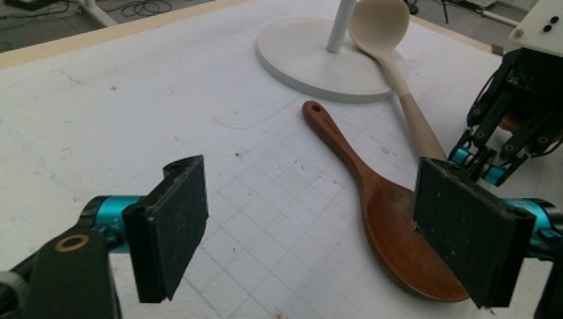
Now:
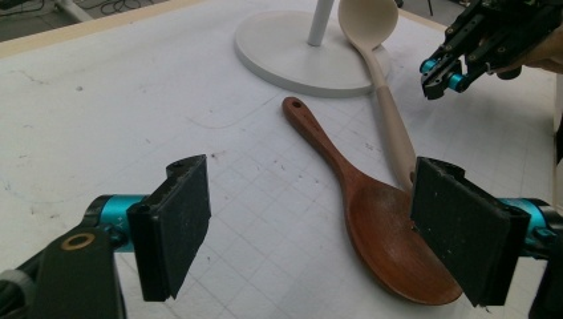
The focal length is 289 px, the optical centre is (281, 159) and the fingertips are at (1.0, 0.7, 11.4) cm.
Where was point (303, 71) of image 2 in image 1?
[322, 76]
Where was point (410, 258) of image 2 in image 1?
[424, 257]
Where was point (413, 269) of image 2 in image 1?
[427, 267]
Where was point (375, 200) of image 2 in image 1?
[391, 201]
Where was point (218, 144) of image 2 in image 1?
[242, 143]
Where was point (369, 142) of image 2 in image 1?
[385, 147]
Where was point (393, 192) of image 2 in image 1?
[409, 194]
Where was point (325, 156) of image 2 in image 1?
[344, 158]
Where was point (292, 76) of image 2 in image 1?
[312, 81]
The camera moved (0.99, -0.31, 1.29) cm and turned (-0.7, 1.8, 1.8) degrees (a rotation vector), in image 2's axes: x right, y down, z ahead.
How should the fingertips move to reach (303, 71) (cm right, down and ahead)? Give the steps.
In image 1: (322, 76)
Lens distortion: small
With the camera's turn undone = (322, 76) rotated by (0.7, -1.8, -1.8) degrees = (310, 71)
Disparity in x = 310 − 303 = 7 px, too small to triangulate
Depth by eye ≈ 33.3 cm
Right of the camera = (x − centre x) × depth ÷ focal length = (303 − 281) × 33.3 ÷ 289 = 2.5 cm
Down from the camera = (y − centre y) × depth ÷ focal length = (71 − 159) × 33.3 ÷ 289 = -10.1 cm
From the fingertips = (right, down, depth) − fingertips = (2.5, -10.1, 33.3) − (1.0, 0.7, 11.4) = (1.5, -10.8, 21.9) cm
Between the fingers? no
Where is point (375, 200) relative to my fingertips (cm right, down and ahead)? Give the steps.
In image 1: (391, 201)
Lens distortion: small
With the camera's turn undone = (391, 201) rotated by (0.7, -1.8, -1.8) degrees = (382, 194)
Disparity in x = 382 − 375 = 7 px, too small to triangulate
Depth by eye ≈ 21.9 cm
Right of the camera = (x − centre x) × depth ÷ focal length = (375 − 281) × 21.9 ÷ 289 = 7.1 cm
Down from the camera = (y − centre y) × depth ÷ focal length = (200 − 159) × 21.9 ÷ 289 = 3.1 cm
From the fingertips = (right, down, depth) − fingertips = (7.1, 3.1, 21.9) − (1.0, 0.7, 11.4) = (6.1, 2.4, 10.5) cm
Between the fingers? no
